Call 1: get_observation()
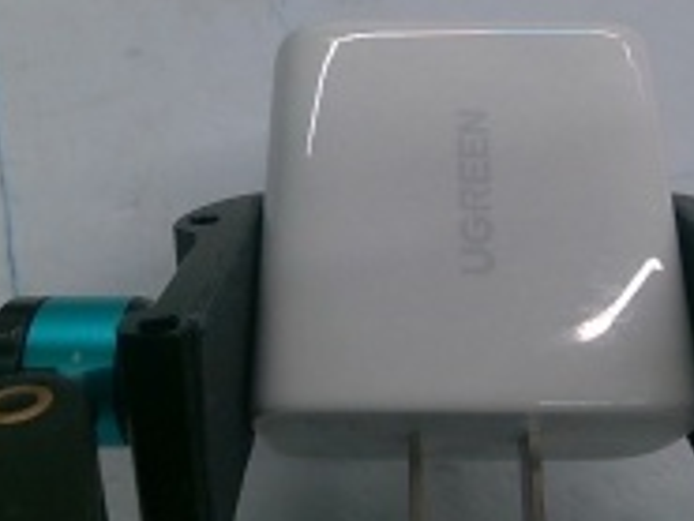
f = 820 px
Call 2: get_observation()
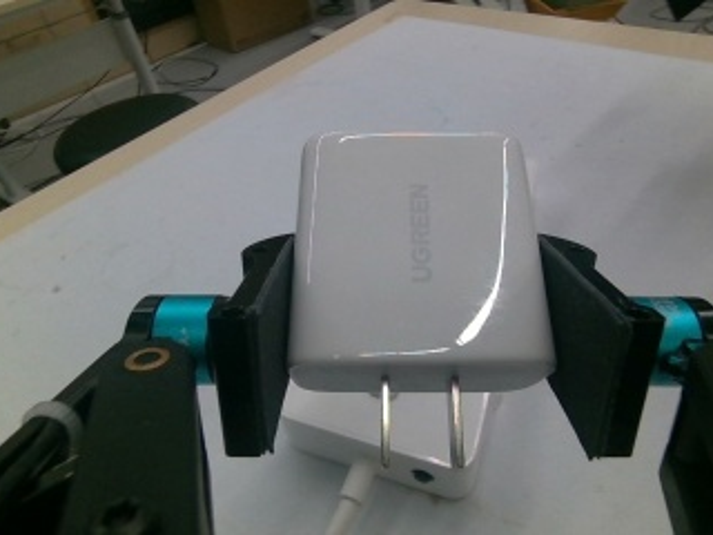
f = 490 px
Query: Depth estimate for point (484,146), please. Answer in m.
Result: 0.088 meters, roughly.
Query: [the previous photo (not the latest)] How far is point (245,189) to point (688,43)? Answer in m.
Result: Just about 0.088 meters.
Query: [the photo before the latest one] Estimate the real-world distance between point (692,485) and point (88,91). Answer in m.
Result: I'd say 0.118 meters.
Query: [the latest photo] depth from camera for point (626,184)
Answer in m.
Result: Looks like 0.327 meters.
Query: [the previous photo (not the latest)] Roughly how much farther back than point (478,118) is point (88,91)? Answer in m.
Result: I'd say 0.064 meters.
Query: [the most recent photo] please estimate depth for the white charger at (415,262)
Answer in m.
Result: Approximately 0.079 meters.
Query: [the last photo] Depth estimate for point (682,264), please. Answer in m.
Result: Point (682,264) sits about 0.272 meters away.
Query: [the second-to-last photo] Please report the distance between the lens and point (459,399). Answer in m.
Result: Approximately 0.073 meters.
